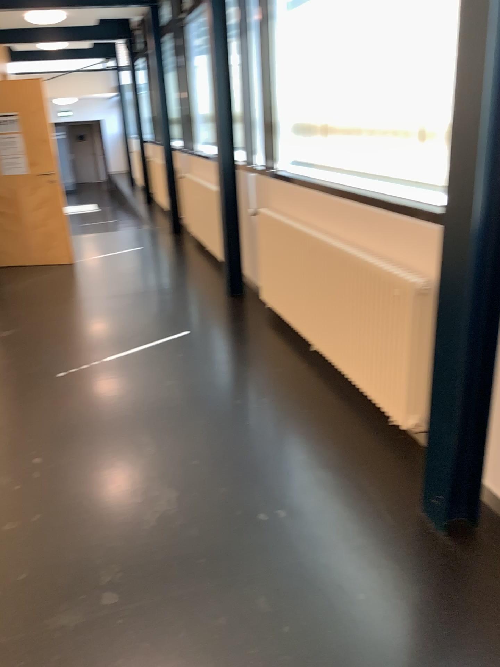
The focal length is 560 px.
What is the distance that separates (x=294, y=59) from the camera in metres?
4.45

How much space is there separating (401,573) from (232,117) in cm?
386

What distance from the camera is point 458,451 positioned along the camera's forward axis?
81.1 inches

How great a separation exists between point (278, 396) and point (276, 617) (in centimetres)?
151

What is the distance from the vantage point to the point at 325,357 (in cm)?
373

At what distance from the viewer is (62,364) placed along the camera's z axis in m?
3.79

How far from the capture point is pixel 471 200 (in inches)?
67.6

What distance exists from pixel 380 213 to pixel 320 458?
133 centimetres

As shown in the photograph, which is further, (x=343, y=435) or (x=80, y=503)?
(x=343, y=435)

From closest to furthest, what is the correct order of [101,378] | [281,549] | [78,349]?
[281,549], [101,378], [78,349]

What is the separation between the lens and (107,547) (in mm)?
2166

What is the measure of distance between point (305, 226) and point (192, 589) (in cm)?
252

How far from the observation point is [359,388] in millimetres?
3275

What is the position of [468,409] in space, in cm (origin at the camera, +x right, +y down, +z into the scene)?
(78, 29, 198)

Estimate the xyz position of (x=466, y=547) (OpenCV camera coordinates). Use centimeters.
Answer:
(81, 82, 207)

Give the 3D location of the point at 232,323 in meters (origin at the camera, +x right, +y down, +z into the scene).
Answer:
(-0.14, -0.02, 4.39)

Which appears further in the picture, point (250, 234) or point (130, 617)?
point (250, 234)

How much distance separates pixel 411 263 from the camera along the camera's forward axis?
2631mm

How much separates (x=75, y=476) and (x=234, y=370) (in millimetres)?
1292

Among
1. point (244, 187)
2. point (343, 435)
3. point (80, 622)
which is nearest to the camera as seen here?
point (80, 622)

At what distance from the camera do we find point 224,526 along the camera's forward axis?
224cm

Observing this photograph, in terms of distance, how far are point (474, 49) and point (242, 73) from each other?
3.22 meters

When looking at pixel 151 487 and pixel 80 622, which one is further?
pixel 151 487
